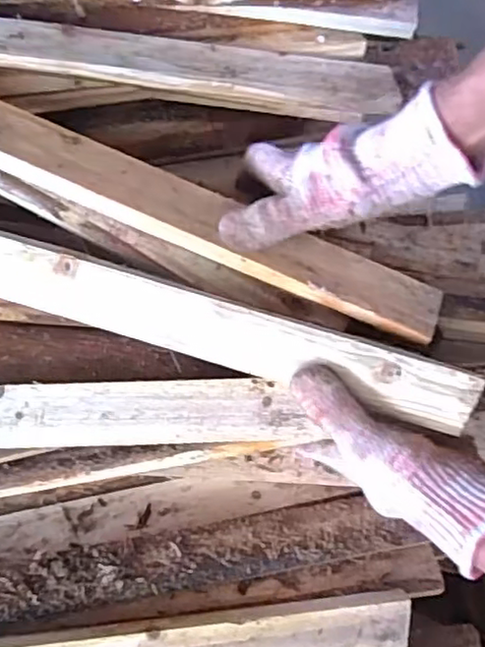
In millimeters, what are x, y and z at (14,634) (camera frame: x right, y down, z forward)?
(-150, 205, 402)

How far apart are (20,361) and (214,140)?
0.248m

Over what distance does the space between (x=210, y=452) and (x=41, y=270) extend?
16.4cm

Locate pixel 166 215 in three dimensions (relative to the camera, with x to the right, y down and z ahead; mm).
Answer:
(-48, -65, 411)

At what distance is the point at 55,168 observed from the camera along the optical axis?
1.357 feet

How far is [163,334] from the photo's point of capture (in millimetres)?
410

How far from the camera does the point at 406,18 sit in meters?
0.512

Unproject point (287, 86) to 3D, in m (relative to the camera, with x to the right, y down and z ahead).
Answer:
(0.032, -0.169, 0.488)

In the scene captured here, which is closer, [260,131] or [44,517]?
[44,517]

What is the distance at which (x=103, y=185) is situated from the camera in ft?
1.357

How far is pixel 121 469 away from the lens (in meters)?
0.431

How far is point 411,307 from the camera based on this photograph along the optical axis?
41.0 cm

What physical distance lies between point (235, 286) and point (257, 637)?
0.777ft

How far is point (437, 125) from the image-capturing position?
1.212 feet

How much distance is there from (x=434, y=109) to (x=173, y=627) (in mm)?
353

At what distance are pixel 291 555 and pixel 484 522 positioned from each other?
0.154 metres

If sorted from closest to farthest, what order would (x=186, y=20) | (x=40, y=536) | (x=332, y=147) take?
(x=332, y=147) < (x=40, y=536) < (x=186, y=20)

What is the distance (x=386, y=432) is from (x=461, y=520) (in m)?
0.064

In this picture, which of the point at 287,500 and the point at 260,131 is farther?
the point at 260,131

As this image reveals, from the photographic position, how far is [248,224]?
1.300ft

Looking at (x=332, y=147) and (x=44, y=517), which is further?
(x=44, y=517)

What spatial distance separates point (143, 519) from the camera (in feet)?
1.539

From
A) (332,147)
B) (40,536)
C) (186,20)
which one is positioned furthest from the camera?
(186,20)
